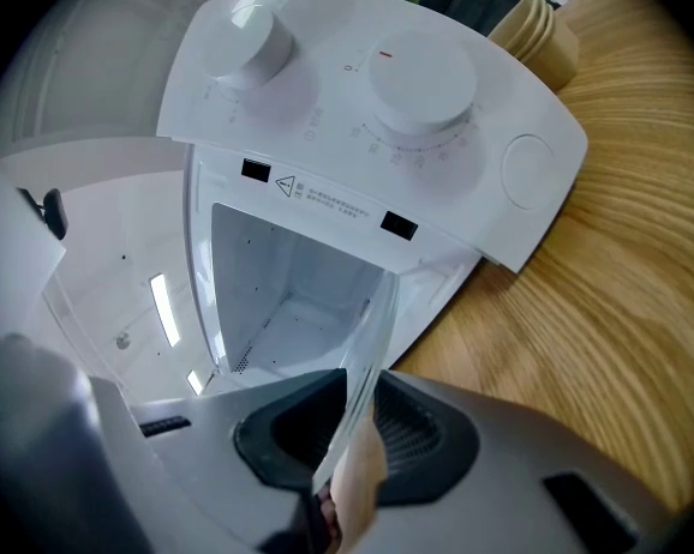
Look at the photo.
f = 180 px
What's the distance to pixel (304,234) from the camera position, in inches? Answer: ~4.9 in
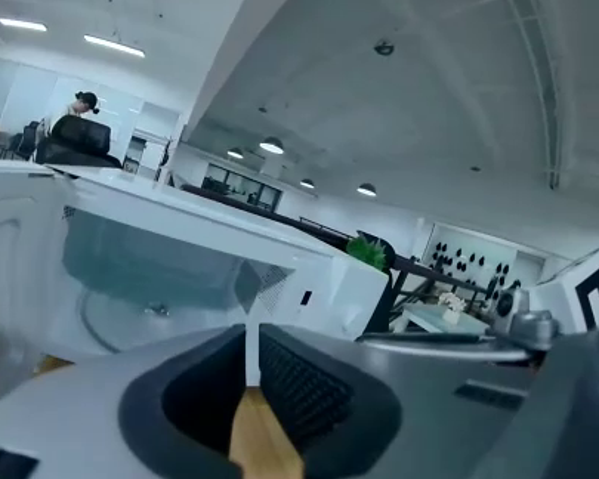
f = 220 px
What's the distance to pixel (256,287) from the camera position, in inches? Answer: ~14.3 in
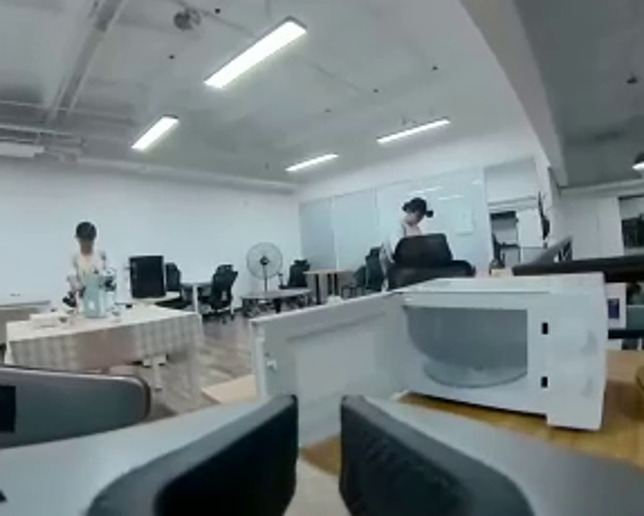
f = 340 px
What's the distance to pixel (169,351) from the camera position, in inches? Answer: ~83.6 in
